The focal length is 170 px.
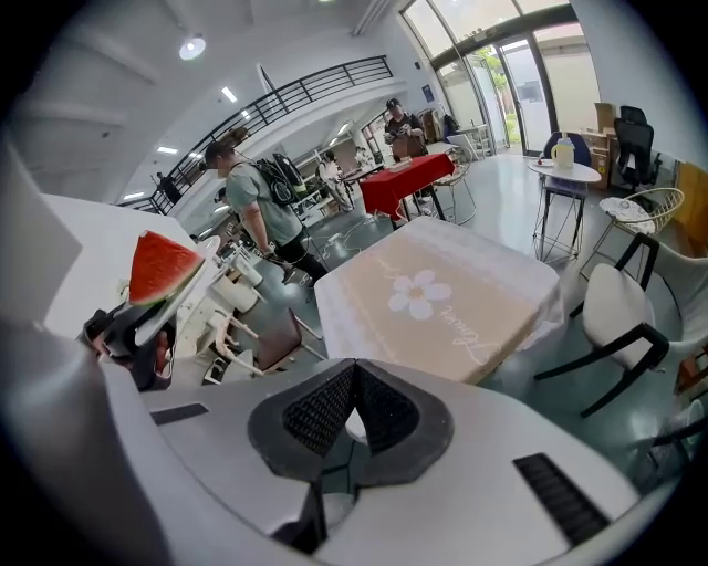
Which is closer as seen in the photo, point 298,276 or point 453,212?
point 453,212

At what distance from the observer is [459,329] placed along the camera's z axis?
32.9cm

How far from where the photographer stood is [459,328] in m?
0.331

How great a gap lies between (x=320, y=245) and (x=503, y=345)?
299.5cm

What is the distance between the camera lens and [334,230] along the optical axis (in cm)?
332.4

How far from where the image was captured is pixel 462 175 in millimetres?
1349

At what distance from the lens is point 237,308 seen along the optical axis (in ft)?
8.247

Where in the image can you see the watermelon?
[160, 265]

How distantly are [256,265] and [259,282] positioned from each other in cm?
167.1

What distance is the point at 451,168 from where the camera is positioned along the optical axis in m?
1.301

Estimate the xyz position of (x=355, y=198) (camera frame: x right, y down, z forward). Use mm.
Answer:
(-3, -2270, 4615)

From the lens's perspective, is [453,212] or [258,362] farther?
[453,212]

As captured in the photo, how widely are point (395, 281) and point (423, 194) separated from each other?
2400 mm

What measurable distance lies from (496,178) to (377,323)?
3.374 metres

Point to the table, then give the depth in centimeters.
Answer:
(441, 299), 40.8 centimeters

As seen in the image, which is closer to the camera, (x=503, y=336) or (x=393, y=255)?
(x=503, y=336)

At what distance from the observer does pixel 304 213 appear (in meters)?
4.450

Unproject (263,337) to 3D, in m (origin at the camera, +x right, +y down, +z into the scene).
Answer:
(-0.636, 0.426, 1.039)

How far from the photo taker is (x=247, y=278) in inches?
111.58
